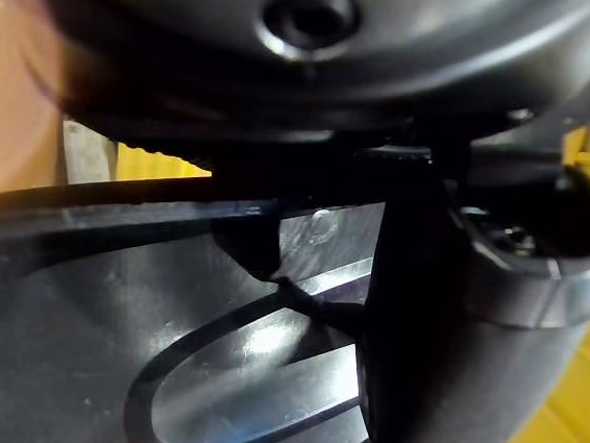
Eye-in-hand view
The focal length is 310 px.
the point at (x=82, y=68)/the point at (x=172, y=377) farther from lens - the point at (x=172, y=377)
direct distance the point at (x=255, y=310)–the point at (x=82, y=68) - 7.4 centimetres
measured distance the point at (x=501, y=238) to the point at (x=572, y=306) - 1.4 centimetres
